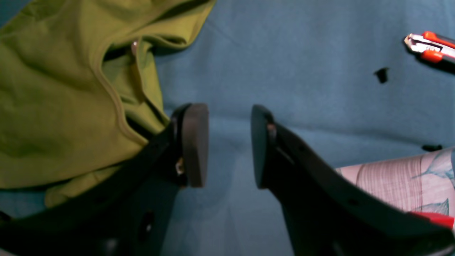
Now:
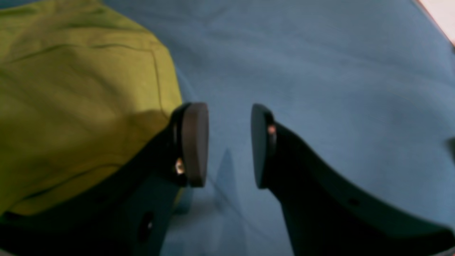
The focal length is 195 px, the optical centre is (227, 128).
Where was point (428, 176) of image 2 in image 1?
out of view
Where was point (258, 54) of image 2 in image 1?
out of view
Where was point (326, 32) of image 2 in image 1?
out of view
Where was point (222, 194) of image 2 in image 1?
[213, 20]
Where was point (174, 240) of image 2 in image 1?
[183, 54]
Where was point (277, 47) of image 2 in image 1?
out of view
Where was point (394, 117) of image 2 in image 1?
out of view
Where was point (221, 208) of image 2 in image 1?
[213, 29]
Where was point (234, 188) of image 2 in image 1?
[221, 15]
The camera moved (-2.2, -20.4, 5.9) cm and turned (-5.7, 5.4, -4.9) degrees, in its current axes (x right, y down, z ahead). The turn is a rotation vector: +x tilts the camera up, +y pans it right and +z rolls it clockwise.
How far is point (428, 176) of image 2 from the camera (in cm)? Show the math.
In image 1: out of view, so can't triangulate
Depth by eye ≈ 15.3 cm
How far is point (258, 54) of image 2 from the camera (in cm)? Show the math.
In image 1: out of view, so can't triangulate
Depth by eye ≈ 16.0 cm
